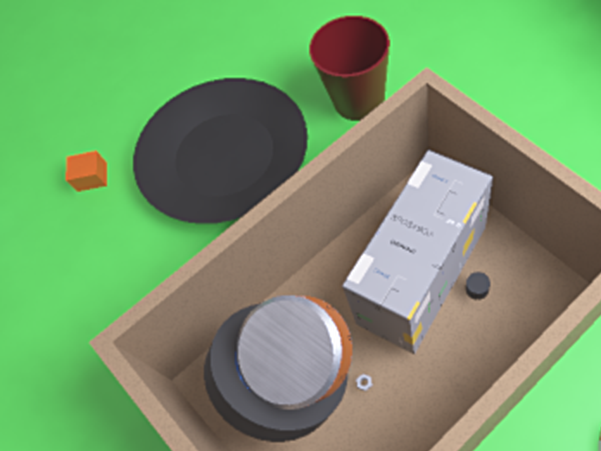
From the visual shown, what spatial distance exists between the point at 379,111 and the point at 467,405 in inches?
10.98

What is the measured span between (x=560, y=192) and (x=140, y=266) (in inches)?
17.00

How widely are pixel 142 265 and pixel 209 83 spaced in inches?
9.23

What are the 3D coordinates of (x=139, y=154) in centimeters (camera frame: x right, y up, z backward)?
(-17.8, 7.8, -72.4)

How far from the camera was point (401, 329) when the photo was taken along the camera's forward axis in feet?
1.676

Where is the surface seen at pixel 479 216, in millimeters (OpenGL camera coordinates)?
(167, 8, -551)

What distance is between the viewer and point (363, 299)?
19.76 inches

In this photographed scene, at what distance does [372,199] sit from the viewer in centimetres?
63.6

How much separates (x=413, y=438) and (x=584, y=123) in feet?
1.287

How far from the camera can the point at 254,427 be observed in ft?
1.491

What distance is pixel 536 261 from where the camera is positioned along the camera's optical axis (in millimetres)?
576

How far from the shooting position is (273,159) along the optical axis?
69.9cm

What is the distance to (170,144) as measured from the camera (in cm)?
73.6

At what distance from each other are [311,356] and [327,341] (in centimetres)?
1.7

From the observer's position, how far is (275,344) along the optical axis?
1.489 ft

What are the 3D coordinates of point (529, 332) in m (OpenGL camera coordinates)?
(0.215, -0.101, -0.543)

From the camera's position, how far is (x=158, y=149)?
731mm
